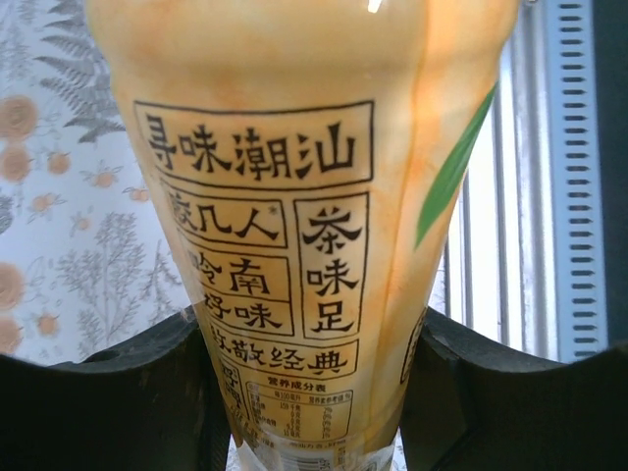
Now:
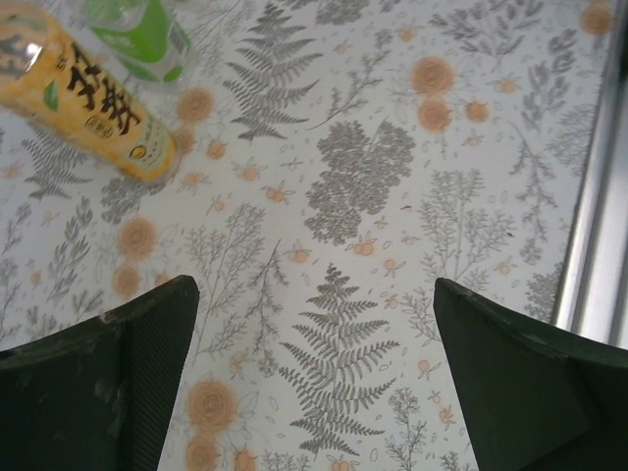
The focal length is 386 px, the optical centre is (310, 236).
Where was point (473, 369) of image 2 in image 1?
on the gripper
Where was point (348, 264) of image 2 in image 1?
hidden
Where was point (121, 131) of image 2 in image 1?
out of view
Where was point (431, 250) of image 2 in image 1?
hidden
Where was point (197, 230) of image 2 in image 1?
[67, 256]
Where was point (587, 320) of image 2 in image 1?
[475, 230]
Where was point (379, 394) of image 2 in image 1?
hidden
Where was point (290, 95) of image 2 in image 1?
hidden
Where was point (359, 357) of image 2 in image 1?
hidden
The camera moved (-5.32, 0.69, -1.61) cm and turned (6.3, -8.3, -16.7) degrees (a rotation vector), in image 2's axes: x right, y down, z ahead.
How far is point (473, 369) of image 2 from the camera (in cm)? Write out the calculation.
Match in image 1: it moves with the camera, so can't triangulate
Estimated depth ≈ 11.4 cm
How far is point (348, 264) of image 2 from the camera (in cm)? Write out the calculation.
Match in image 1: hidden, so can't triangulate
Estimated depth ≈ 34.4 cm
